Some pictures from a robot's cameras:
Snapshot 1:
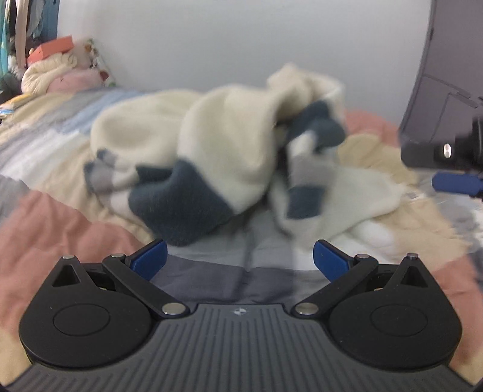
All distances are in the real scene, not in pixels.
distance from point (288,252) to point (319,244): 8.5 cm.
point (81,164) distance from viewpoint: 28.5 cm.
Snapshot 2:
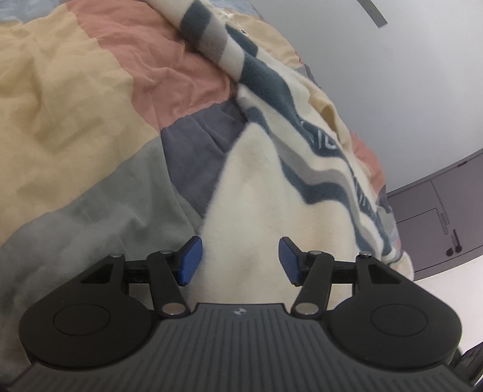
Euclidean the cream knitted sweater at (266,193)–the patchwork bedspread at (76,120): 17.8 cm.
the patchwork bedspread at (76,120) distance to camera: 11.0 cm.
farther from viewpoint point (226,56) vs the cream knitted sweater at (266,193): Point (226,56).
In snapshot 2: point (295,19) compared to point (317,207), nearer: Point (317,207).
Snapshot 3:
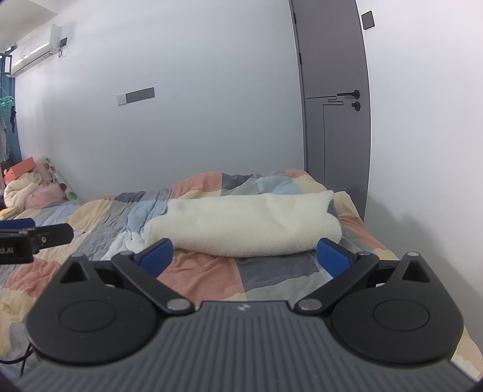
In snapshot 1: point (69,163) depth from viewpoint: 28.0 cm.
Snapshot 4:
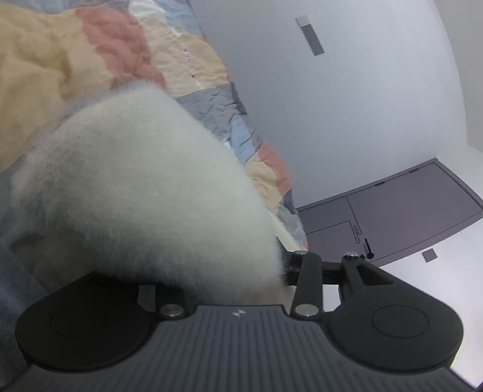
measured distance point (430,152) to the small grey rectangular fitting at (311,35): 152.7 cm.
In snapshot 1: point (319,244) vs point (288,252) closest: Point (319,244).
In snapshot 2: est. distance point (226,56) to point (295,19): 145.7 cm.
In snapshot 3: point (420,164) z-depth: 67.8 cm.
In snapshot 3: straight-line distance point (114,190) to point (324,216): 195.9 cm.
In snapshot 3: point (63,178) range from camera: 171.2 cm.
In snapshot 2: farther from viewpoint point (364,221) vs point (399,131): Point (399,131).
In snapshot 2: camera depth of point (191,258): 11.5 cm.
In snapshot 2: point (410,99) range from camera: 120.2 cm.
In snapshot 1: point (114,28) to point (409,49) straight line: 213.7 cm.
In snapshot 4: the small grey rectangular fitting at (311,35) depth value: 136.8 cm.
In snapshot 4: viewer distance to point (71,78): 19.1 cm.
